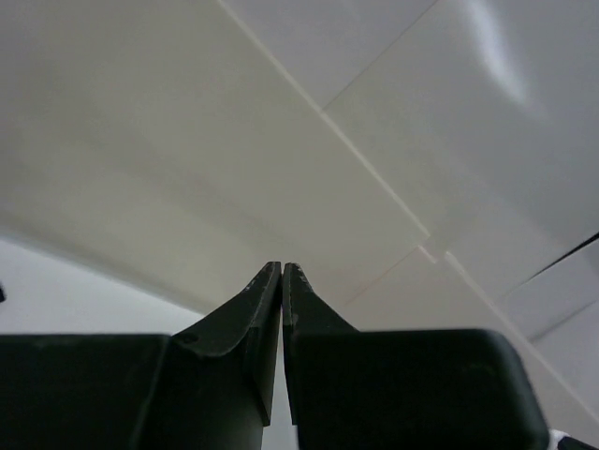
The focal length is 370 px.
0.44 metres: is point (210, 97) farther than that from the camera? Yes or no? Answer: Yes.
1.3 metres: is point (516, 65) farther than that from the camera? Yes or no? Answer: No.
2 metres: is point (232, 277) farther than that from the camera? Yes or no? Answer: No.
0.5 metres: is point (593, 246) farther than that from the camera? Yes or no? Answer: Yes.
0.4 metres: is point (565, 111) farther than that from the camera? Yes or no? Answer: Yes.
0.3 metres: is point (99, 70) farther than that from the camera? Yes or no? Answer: Yes.
